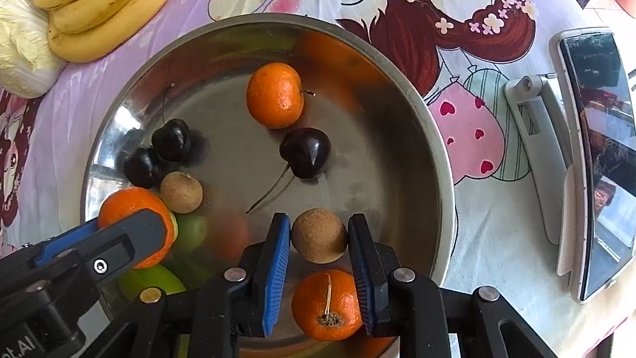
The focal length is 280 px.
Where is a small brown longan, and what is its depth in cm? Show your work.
Location: (318, 235)
Opposite edges: (319, 208), (319, 264)
Apparent size = 264 - 208 = 56 px
True size ≈ 2.5 cm
Depth = focal length · true size / apparent size = 280 · 2.5 / 56 = 12.5 cm
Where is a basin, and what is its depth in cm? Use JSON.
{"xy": [444, 172], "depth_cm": 11.8}
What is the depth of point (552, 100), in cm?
13.1
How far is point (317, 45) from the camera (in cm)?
15.8
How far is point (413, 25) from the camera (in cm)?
17.3
